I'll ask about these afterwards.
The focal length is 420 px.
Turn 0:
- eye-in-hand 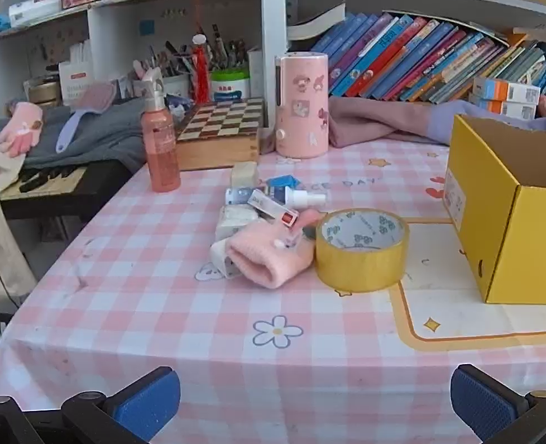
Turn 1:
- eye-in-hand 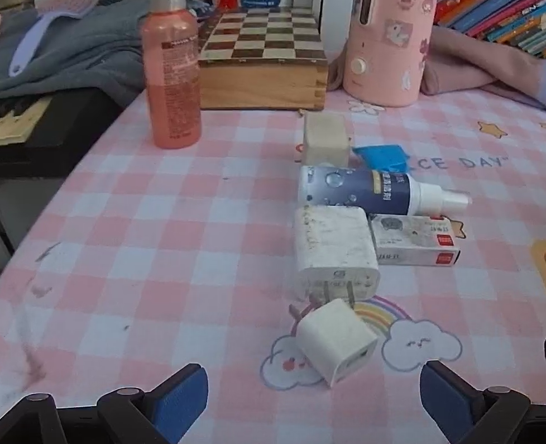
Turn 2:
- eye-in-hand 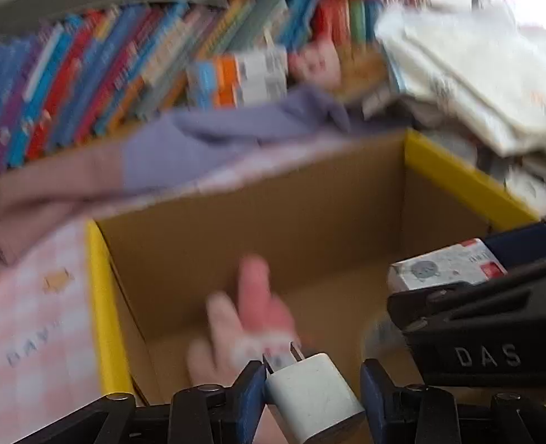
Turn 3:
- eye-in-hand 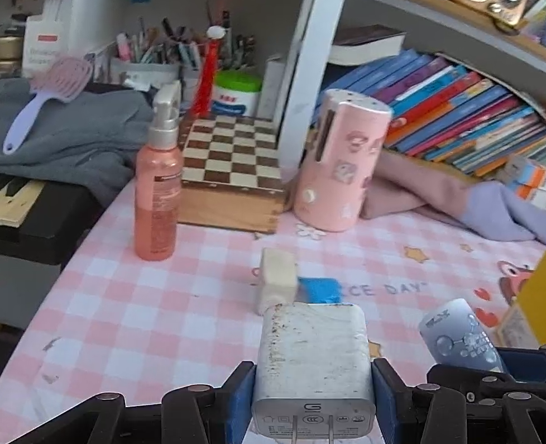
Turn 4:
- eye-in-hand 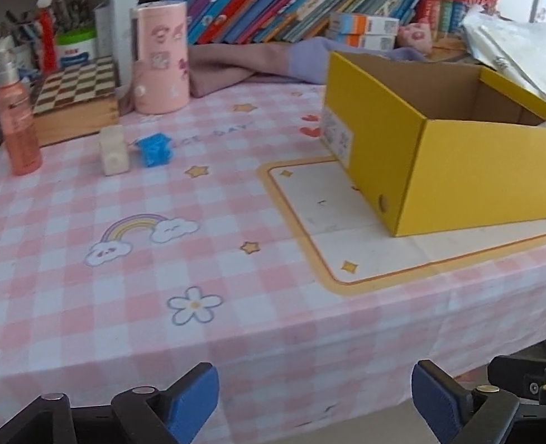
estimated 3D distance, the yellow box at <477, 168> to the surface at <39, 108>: 551 mm.
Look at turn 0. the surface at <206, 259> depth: 419 mm.
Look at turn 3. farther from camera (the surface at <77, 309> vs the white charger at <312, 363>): The surface at <77, 309>.
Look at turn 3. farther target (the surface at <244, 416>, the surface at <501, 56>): The surface at <501, 56>.
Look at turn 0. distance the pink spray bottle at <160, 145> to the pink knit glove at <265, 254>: 268 mm.
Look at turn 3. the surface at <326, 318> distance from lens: 152 mm.
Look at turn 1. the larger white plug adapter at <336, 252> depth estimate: 215 mm.
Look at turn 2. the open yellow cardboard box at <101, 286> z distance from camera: 195 mm.
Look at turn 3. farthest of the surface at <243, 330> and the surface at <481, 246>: The surface at <481, 246>.
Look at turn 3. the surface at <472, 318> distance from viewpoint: 203 mm.
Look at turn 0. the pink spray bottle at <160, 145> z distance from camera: 540 mm.
